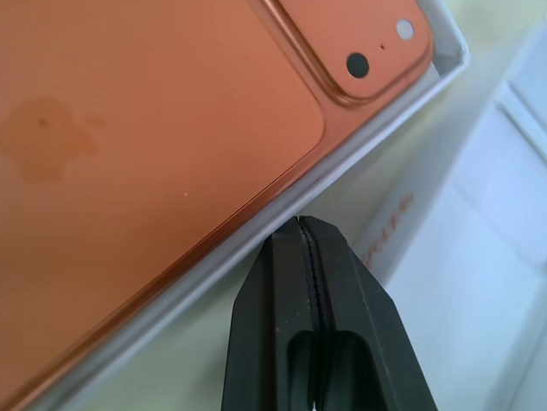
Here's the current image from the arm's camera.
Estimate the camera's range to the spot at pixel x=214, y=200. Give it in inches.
3.1 inches.

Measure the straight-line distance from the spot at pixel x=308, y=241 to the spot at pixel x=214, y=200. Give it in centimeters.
Around 2.3 centimeters, point to point.

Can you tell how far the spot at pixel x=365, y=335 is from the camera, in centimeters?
That's 5.7 centimeters.

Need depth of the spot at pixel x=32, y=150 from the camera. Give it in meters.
0.069 meters, roughly.

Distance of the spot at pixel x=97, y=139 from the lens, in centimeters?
That's 7.4 centimeters.

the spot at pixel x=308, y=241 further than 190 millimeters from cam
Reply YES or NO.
NO

